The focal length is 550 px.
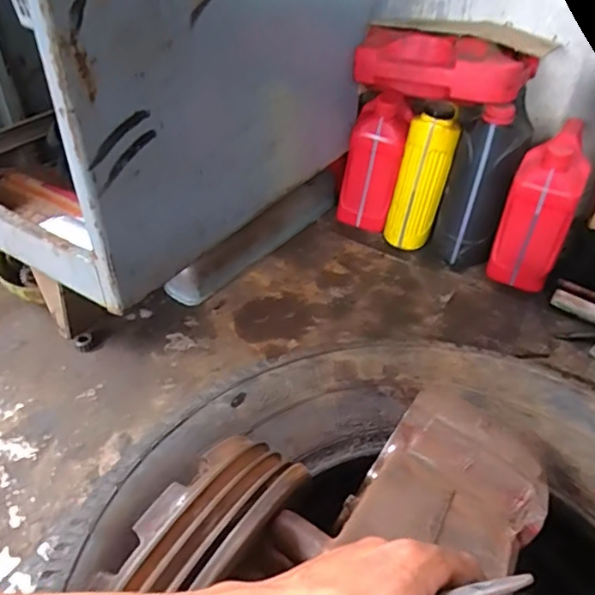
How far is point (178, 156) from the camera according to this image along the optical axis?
0.687 metres

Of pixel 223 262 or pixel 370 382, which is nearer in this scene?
pixel 370 382

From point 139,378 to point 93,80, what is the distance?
1.526ft

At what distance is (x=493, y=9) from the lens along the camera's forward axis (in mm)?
997

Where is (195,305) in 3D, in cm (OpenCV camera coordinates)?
(-18.5, 1.4, 99.6)

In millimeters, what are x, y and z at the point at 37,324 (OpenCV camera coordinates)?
(-444, 47, 936)

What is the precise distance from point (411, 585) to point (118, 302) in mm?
548

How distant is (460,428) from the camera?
0.476 meters

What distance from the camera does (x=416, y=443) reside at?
0.470m

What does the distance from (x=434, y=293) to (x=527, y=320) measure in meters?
0.170

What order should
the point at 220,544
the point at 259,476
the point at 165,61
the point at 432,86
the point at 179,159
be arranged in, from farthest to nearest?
1. the point at 432,86
2. the point at 179,159
3. the point at 165,61
4. the point at 259,476
5. the point at 220,544

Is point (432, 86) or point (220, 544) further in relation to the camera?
point (432, 86)

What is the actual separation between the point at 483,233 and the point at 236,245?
1.561 feet

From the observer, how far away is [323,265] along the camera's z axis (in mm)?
1088

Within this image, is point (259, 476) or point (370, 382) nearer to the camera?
point (259, 476)

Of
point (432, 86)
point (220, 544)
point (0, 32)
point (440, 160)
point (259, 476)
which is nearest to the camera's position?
point (220, 544)

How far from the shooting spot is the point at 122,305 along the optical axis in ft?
2.331

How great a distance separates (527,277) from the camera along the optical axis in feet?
3.366

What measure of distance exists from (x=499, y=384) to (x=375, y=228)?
0.589m

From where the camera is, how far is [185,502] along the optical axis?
34.4 cm

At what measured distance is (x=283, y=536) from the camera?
0.360 meters

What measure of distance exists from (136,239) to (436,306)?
57.6cm

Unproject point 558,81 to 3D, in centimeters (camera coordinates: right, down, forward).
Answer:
(47.6, -39.5, 100.7)
